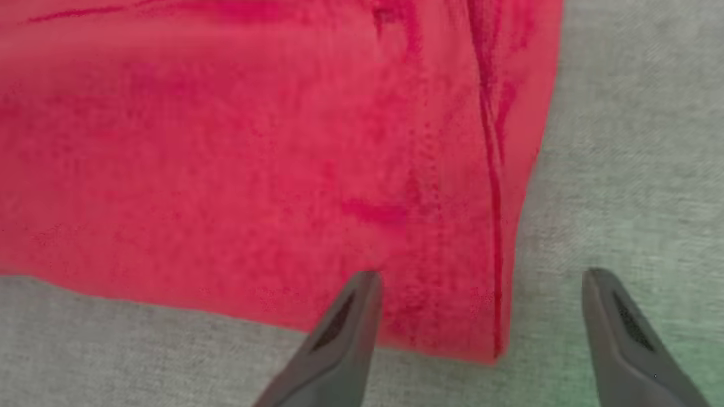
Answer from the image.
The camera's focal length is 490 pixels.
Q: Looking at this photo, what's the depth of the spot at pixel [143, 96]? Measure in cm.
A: 15 cm
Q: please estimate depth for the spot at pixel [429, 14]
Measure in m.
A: 0.12 m
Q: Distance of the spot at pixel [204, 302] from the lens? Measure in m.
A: 0.14 m
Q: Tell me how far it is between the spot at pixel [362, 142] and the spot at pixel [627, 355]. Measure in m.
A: 0.08 m
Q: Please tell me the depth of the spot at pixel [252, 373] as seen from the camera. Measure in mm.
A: 135 mm
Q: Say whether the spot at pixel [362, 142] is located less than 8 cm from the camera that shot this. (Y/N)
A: N
